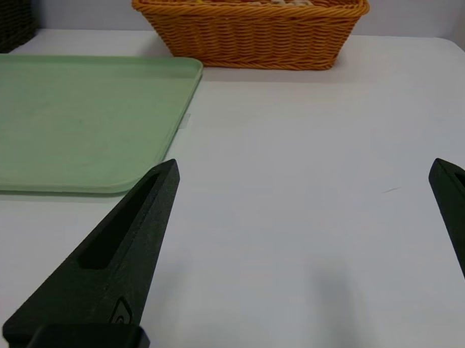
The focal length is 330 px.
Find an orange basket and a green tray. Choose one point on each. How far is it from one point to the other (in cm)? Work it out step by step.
Orange basket: pixel (233, 33), depth ≈ 41.2 cm
Green tray: pixel (64, 121), depth ≈ 33.5 cm
Gap in the image plane ≈ 20.7 cm
Depth gap = 41.2 - 33.5 = 7.7 cm
Distance = √(gap in the image plane² + depth gap²) = √(20.7² + 7.7²) = 22.1 cm
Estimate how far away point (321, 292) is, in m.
0.20
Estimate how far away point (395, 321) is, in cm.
18.6
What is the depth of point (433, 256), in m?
0.22
